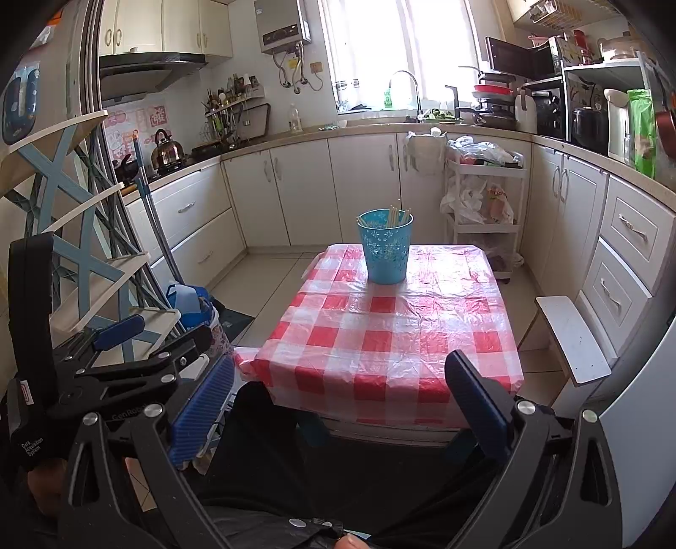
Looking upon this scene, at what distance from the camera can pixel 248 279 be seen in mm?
1582

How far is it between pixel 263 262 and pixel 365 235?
129.0cm

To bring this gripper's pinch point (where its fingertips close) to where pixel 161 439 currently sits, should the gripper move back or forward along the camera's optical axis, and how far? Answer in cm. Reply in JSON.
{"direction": "back", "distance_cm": 7.5}

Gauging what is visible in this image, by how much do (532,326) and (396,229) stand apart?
2.149 ft

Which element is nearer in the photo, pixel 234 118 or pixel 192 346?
pixel 192 346

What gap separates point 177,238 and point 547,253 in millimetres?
1882

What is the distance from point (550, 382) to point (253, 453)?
1.033 metres

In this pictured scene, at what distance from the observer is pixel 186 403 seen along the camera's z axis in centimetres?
7.3

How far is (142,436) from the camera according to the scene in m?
0.051

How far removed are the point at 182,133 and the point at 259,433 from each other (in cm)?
219.2

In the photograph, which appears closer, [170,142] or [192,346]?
[192,346]

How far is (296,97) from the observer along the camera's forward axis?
1.554 metres

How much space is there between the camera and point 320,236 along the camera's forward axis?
5.363ft

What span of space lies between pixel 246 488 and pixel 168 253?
35.11 inches

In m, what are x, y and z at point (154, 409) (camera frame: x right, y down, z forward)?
(-0.064, 0.043, 0.064)

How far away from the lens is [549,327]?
0.621 metres

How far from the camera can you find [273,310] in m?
1.301

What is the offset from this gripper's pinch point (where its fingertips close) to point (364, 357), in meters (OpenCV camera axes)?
(0.043, 0.100, 0.332)

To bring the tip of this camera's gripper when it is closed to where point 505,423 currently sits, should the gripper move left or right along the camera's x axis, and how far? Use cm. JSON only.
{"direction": "right", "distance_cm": 5.5}

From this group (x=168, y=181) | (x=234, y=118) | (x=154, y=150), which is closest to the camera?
(x=168, y=181)

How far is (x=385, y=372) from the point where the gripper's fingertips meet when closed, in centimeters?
32.6

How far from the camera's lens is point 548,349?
0.832 m

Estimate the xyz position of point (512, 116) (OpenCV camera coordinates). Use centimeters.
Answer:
(97.2, -94.1, 99.4)

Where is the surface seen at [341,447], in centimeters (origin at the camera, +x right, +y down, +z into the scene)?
(0.4, 51.0, 69.0)

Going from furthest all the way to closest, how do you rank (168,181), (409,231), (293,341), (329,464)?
(168,181), (329,464), (409,231), (293,341)

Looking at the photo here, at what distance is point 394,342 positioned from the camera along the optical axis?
0.483 meters

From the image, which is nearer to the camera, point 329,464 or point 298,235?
point 329,464
